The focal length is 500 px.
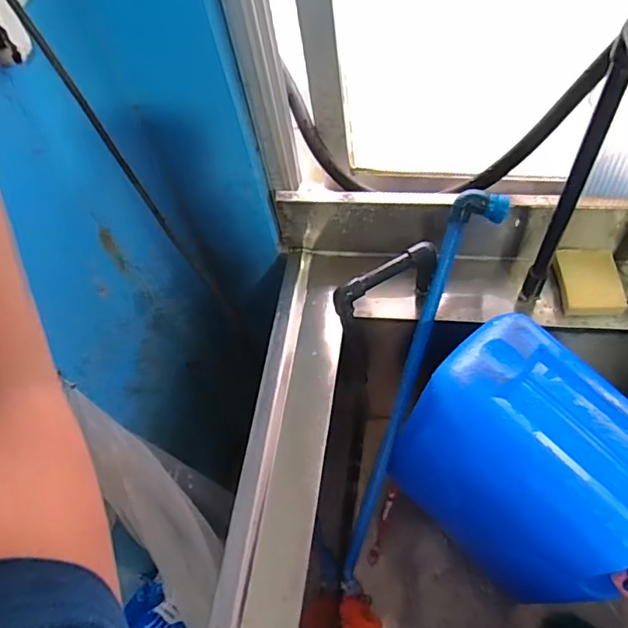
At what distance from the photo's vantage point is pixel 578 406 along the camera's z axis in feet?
1.680

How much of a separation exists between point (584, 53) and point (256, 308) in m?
0.628

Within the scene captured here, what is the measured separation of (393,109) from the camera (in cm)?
84.2

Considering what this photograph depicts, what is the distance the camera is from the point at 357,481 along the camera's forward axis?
0.948 meters

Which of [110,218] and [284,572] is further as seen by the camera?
[110,218]

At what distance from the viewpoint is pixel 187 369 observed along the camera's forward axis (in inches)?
34.44

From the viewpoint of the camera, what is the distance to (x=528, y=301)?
0.694m

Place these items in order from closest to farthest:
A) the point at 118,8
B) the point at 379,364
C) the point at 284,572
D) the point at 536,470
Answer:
the point at 536,470, the point at 284,572, the point at 118,8, the point at 379,364

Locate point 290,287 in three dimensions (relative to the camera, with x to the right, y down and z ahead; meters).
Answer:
(-0.031, -0.031, 0.772)

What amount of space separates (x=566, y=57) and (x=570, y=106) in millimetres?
112

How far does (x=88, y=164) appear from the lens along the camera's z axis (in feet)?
1.973

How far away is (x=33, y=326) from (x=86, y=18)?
1.712 ft

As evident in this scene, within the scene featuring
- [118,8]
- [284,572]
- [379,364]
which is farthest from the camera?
[379,364]

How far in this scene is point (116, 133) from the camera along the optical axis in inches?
28.17

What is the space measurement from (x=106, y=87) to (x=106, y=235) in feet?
0.574

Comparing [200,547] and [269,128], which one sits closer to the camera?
[200,547]

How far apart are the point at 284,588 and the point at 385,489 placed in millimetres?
418

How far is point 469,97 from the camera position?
0.779m

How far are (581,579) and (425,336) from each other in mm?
360

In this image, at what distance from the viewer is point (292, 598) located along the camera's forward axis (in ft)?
1.706

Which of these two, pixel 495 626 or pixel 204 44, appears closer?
pixel 204 44

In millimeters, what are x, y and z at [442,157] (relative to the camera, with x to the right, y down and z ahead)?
(208, -237, 820)

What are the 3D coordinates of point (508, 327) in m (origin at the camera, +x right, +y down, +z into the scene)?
(0.227, 0.019, 0.563)
